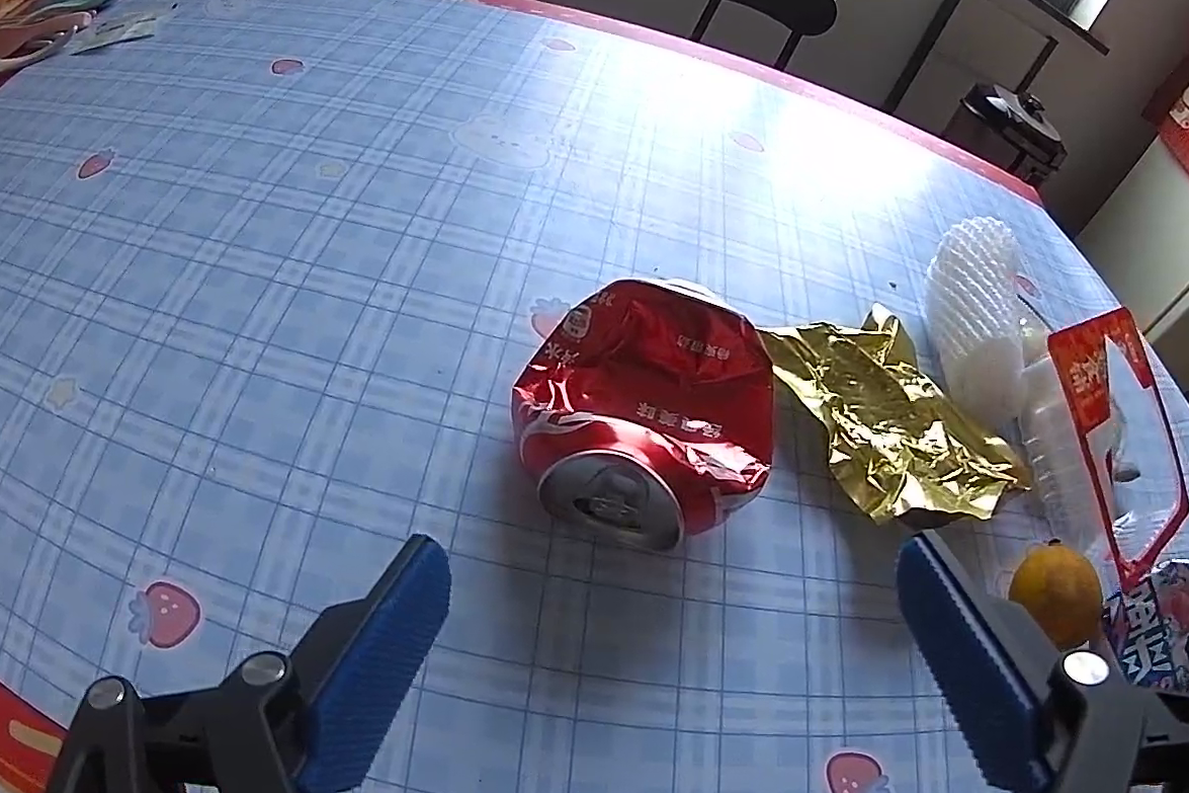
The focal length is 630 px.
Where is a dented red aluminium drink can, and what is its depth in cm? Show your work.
Pixel: (645, 405)
Edge pixels: (638, 546), (646, 280)
Apparent span = sqrt((646 - 638)^2 + (546 - 280)^2) = 266 px
True span ≈ 10.0 cm
Depth = focal length * true span / apparent span = 630 * 10.0 / 266 = 23.7 cm
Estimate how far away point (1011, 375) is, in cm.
29.3
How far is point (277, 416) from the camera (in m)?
0.21
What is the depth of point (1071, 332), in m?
0.27
